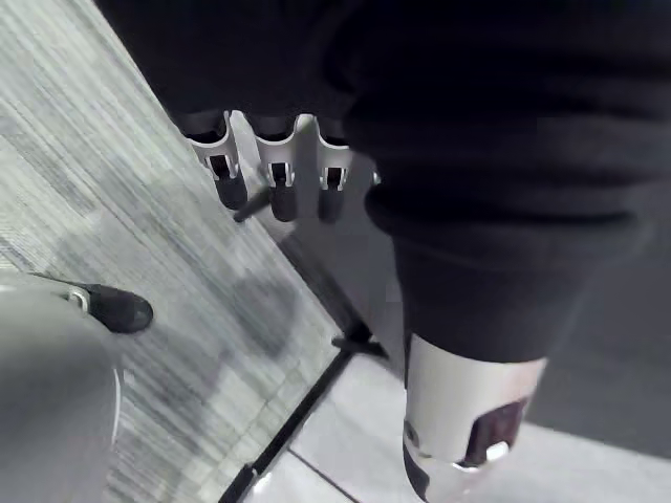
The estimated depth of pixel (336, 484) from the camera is 0.540 m.
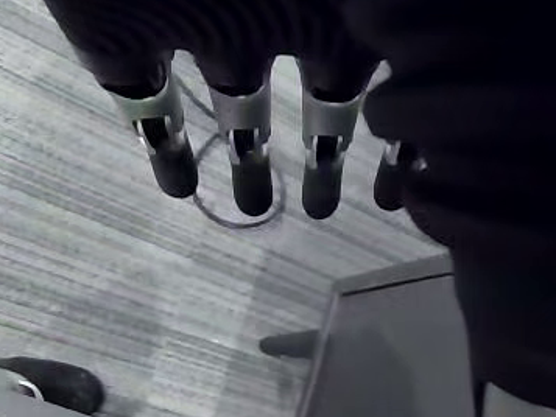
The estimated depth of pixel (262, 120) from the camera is 0.147 m.
